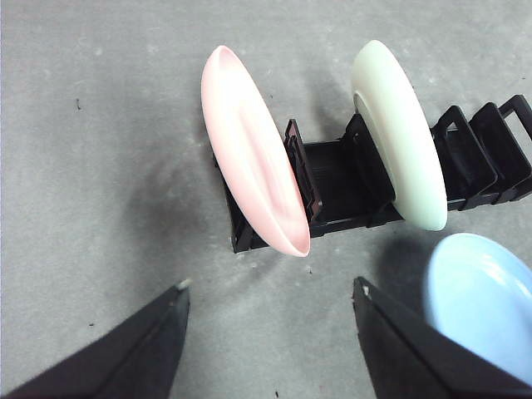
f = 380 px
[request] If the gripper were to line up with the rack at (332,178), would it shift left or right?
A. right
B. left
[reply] A
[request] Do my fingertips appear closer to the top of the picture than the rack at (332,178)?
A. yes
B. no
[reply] B
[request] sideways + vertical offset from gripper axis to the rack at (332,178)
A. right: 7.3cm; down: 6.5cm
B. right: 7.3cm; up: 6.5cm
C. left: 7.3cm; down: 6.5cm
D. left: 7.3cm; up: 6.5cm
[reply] A
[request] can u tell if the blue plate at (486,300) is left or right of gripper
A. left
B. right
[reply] B
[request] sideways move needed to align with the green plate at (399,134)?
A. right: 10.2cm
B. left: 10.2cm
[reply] A
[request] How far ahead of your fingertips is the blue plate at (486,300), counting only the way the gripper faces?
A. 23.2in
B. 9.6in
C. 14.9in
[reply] B
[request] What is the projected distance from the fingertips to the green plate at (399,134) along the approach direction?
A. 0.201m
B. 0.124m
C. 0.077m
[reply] A
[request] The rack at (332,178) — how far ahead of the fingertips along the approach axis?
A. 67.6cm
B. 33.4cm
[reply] B
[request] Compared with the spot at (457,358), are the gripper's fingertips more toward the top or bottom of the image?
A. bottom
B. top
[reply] B
